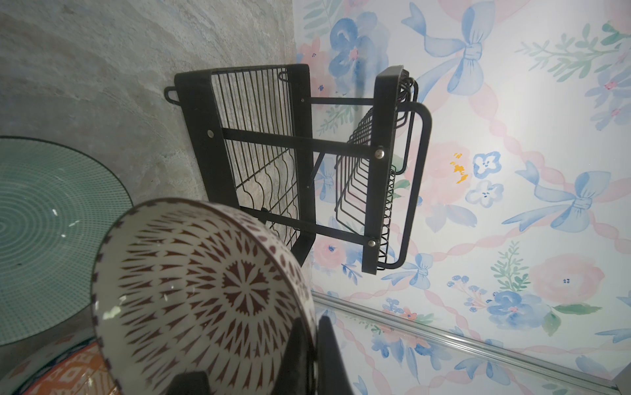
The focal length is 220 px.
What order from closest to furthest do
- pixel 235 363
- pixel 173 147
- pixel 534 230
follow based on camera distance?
pixel 235 363 < pixel 173 147 < pixel 534 230

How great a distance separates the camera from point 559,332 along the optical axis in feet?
2.112

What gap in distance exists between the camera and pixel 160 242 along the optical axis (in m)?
0.116

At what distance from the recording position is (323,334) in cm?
8.1

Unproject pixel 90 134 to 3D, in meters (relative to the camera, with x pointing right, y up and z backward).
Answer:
(-0.194, 0.056, -0.195)

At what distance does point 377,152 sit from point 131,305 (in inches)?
7.71

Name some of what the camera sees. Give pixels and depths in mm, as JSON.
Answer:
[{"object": "green patterned bowl", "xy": [51, 222], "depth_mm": 179}, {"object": "orange-white geometric bowl", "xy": [75, 372], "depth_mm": 188}]

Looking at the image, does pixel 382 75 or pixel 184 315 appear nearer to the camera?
pixel 184 315

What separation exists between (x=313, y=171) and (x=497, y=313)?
712 mm

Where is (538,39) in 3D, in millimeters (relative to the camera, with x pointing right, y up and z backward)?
(403, 270, -391)

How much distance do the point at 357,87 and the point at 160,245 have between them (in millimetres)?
528

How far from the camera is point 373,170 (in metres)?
0.204

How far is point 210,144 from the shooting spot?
25.2cm

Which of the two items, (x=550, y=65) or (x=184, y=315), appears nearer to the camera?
(x=184, y=315)

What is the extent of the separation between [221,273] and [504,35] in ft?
1.925

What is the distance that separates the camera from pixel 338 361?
69mm

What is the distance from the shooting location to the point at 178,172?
0.280 m

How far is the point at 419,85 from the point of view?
0.481 m
